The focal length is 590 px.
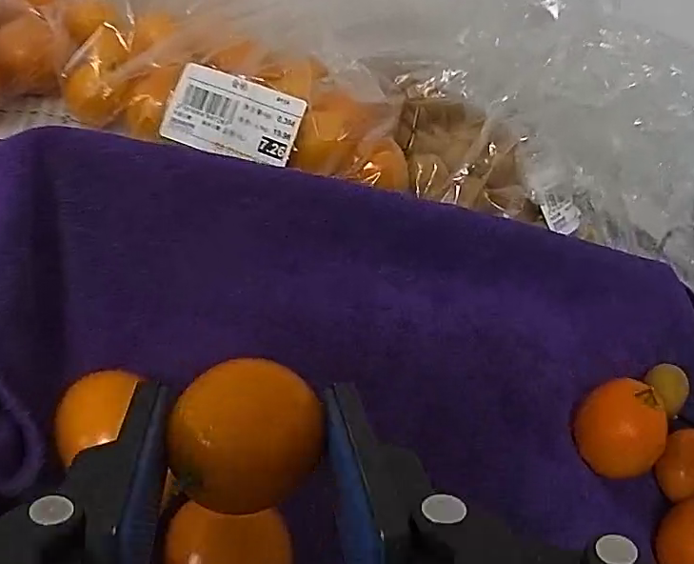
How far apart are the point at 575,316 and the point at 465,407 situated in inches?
3.77

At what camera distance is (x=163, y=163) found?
0.194 meters

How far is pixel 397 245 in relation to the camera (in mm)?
237

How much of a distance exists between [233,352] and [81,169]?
0.269ft

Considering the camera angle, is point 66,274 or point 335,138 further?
point 335,138

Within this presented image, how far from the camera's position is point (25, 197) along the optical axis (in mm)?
162

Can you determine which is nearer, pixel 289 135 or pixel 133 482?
pixel 133 482

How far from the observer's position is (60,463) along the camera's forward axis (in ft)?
0.440

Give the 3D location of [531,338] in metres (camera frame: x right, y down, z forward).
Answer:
(0.086, 0.026, 0.262)

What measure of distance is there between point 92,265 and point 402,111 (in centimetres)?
18.3

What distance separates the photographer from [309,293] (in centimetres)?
22.2

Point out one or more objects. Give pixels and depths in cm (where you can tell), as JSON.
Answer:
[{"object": "purple fleece towel", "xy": [310, 275], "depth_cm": 22.5}, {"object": "small yellowish fruit", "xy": [666, 387]}]

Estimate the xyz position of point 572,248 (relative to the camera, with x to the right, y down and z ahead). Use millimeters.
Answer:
(110, -15, 270)

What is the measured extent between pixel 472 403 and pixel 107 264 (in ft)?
0.480

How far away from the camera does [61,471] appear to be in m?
0.134

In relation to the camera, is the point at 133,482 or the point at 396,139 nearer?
the point at 133,482

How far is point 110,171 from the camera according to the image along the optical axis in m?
0.187

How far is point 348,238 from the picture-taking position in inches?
8.99
